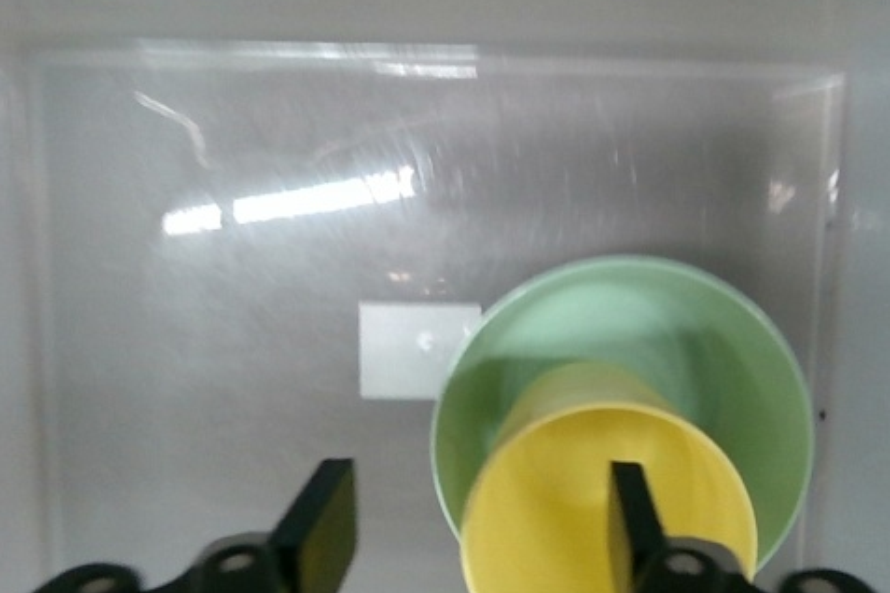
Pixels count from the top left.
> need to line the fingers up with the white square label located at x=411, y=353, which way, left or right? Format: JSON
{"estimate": "left"}
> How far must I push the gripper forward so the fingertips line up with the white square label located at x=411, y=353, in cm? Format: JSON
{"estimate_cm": 10.6}
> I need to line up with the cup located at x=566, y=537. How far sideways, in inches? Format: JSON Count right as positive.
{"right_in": 0.9}
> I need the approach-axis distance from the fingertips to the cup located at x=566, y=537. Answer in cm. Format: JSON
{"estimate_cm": 7.3}
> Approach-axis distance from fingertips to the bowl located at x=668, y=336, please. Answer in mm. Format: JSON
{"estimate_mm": 103}
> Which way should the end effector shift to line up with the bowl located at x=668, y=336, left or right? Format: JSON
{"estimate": "right"}
